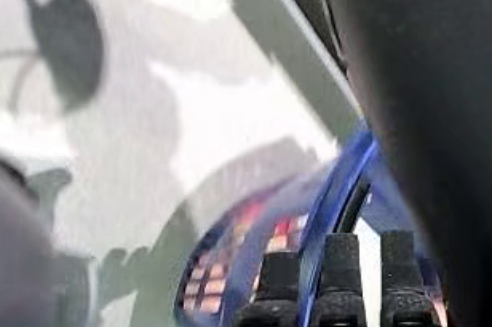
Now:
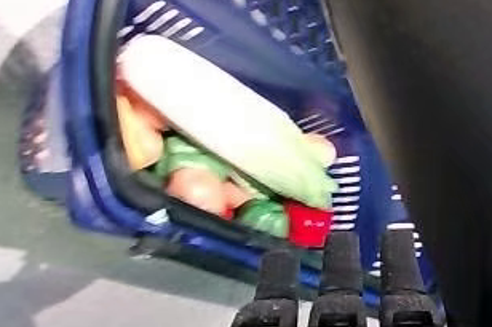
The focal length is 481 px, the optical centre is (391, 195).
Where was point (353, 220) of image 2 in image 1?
out of view
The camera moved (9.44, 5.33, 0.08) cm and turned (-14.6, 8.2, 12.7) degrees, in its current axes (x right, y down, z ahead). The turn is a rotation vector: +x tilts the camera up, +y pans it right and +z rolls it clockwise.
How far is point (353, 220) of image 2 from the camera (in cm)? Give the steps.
Match in image 1: out of view, so can't triangulate
Depth by eye ≈ 64.5 cm
